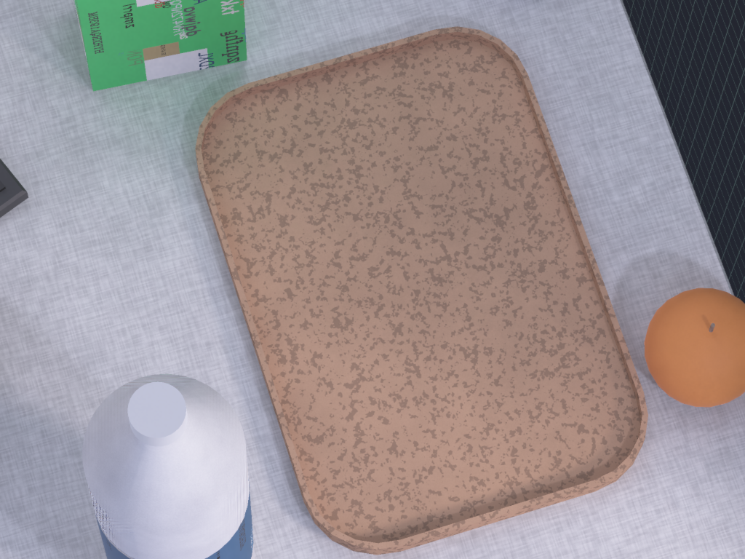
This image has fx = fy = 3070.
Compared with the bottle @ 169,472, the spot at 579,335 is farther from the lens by 0.3 m.
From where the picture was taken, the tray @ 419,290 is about 1.9 m away.
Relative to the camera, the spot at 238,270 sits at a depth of 1.9 m.
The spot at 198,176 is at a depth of 1.9 m.
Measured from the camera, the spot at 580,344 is 1.9 m away.
